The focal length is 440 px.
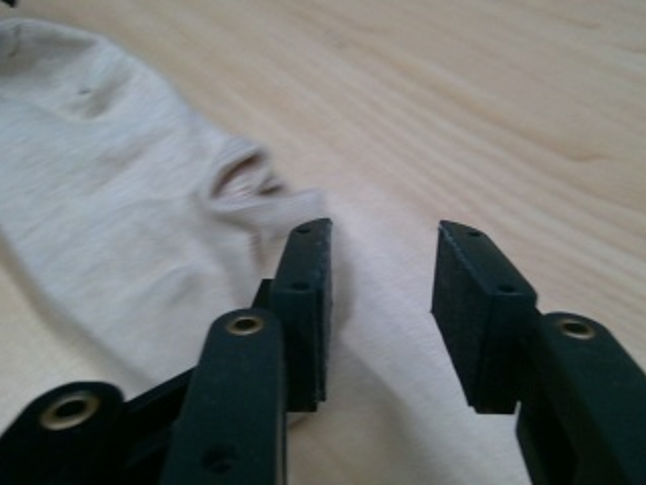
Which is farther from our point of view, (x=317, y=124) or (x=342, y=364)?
(x=317, y=124)

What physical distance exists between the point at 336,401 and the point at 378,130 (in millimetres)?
116

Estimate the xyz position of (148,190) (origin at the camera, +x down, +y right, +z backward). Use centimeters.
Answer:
(-1.9, -6.3, -16.2)

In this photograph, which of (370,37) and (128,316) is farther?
(370,37)

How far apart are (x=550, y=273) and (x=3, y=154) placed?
0.684ft

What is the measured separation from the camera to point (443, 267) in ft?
0.309

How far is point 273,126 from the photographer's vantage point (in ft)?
0.632

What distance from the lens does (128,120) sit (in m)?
0.182

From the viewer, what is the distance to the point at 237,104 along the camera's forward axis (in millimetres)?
201

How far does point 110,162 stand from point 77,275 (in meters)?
0.051

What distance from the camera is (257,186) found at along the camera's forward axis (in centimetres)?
16.2

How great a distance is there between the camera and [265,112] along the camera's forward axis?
198 mm

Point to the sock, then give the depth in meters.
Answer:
(93, 172), 0.168 meters

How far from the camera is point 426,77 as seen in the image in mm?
211

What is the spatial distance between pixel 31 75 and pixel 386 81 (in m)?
0.158

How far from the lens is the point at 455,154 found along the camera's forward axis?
18.1cm

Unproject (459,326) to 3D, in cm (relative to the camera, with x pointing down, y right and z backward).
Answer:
(1.6, 2.7, -8.4)
